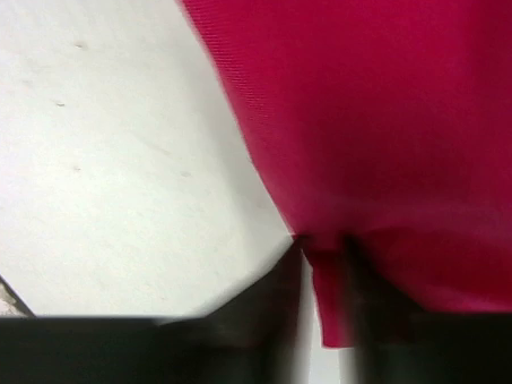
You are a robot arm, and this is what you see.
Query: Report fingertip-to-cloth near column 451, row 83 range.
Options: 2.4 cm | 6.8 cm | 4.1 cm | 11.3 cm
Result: 6.8 cm
